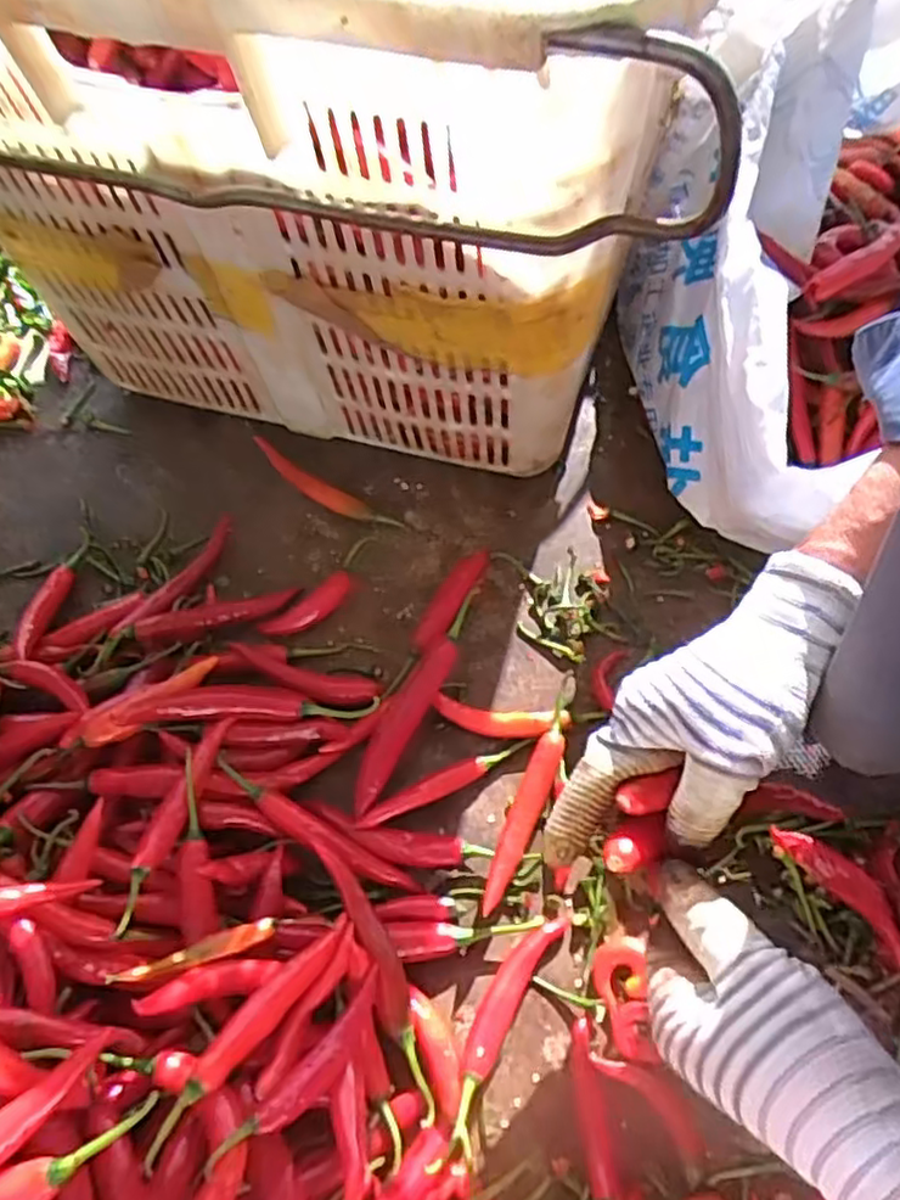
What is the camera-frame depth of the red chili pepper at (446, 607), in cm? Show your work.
Edges: (482, 550), (420, 652)
True span parallel to the image plane: about 8.6 cm
Apparent span = sqrt((482 - 420)^2 + (652 - 550)^2) = 119 px
Focal length: about 800 px
Depth = focal length * true span / apparent span = 800 * 8.6 / 119 = 57.8 cm
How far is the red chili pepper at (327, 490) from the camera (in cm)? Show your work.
Edges: (253, 437), (402, 529)
True span parallel to the image plane: about 13.2 cm
Apparent span = sqrt((402 - 253)^2 + (529 - 437)^2) = 175 px
Depth = focal length * true span / apparent span = 800 * 13.2 / 175 = 60.3 cm
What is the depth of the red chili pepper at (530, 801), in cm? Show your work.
Edges: (565, 712), (484, 917)
True span parallel to the image plane: about 14.0 cm
Apparent span = sqrt((565 - 484)^2 + (917 - 712)^2) = 220 px
Depth = focal length * true span / apparent span = 800 * 14.0 / 220 = 50.9 cm
